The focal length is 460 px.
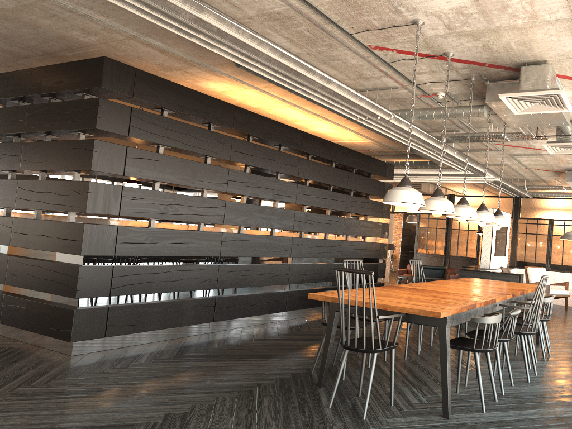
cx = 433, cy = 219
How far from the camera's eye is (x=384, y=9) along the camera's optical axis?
3.74 m

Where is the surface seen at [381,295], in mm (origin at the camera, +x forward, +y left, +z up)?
(3887, 434, -641)

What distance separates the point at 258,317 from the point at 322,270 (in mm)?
1340

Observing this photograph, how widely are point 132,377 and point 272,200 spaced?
119 inches

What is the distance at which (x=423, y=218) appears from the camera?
15.1 meters

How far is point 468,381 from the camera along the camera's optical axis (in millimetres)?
4328

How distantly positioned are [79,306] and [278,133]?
3062mm

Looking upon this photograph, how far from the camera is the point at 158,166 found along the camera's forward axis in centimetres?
479

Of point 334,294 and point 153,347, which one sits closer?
point 334,294

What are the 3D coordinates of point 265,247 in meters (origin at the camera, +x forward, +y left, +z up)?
(6.19, 2.23, -0.38)

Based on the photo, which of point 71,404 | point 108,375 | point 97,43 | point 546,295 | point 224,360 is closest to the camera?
point 71,404

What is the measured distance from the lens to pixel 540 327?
5.49m

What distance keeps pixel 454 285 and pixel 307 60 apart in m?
2.98

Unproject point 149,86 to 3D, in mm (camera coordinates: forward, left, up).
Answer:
(4664, 2848, 1334)

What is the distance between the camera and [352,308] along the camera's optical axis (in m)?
3.65

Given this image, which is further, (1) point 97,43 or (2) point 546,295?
(2) point 546,295

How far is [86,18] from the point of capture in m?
4.32

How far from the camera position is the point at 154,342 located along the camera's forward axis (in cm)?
488

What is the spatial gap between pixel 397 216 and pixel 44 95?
50.2ft

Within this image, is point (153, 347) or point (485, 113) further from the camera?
point (485, 113)

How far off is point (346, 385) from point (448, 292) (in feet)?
4.22

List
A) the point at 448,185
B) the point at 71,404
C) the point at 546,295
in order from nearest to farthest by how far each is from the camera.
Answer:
the point at 71,404 → the point at 546,295 → the point at 448,185

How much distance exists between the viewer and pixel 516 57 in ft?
14.7
